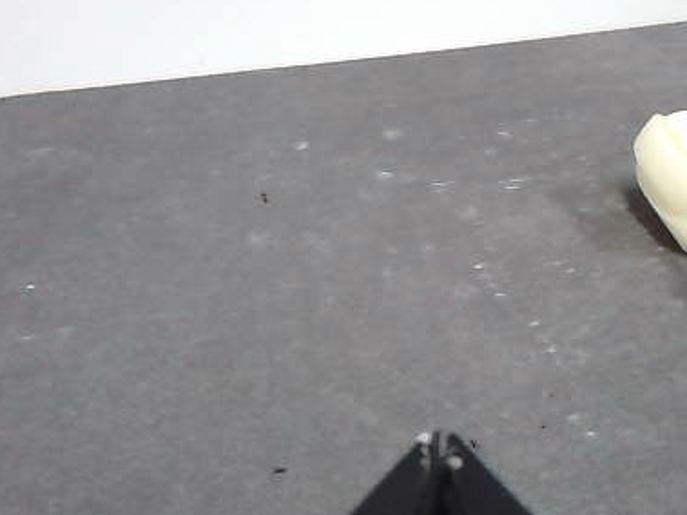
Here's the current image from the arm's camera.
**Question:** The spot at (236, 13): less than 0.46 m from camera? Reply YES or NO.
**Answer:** NO

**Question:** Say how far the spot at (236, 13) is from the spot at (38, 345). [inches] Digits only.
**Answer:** 17

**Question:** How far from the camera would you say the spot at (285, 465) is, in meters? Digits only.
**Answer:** 0.31

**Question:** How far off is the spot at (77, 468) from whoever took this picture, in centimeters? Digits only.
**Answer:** 32

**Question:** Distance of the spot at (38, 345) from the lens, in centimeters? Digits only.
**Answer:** 40

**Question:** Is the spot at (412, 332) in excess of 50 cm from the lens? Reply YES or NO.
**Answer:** NO

